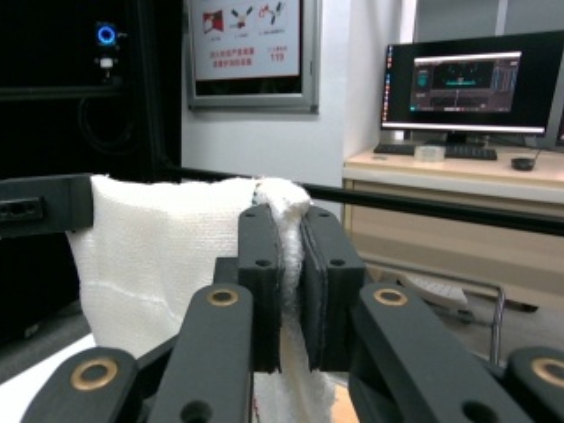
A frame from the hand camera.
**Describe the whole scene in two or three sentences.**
A dark gripper in the foreground is pinching a piece of white fabric, which stretches to another dark part on the left. Behind it is a room with a light wooden desk that holds a monitor and a keyboard. A framed poster or display hangs on the pale wall.

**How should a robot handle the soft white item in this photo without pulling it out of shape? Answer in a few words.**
Grip it gently and avoid tugging.

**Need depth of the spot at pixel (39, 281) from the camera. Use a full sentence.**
The camera sees the spot at pixel (39, 281) at a depth of 150 centimetres.

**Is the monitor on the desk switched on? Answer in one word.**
Yes

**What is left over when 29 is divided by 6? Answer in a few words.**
A remainder of 5.

